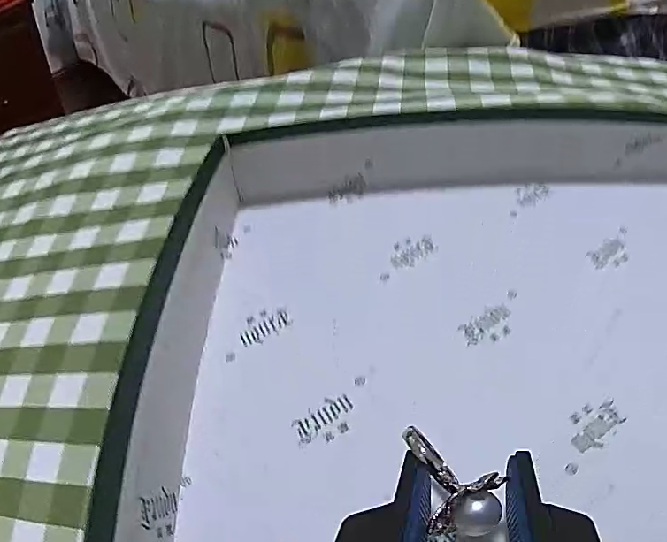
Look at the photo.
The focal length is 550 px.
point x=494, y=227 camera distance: 202 millimeters
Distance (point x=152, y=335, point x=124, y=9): 1106 millimeters
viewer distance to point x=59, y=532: 140 millimeters
